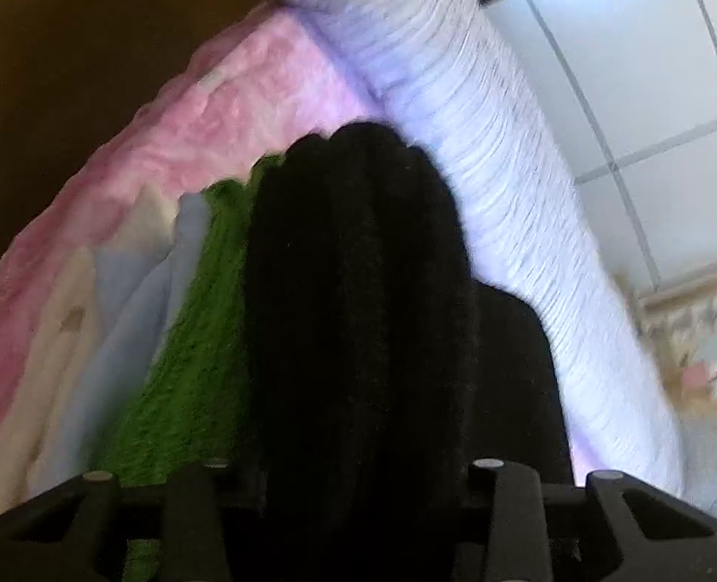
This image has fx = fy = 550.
Question: Point to a long white ribbed bolster, then give the depth in metres.
Answer: (484, 162), 0.77 meters

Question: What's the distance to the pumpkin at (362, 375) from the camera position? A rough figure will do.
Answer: No pumpkin in this image.

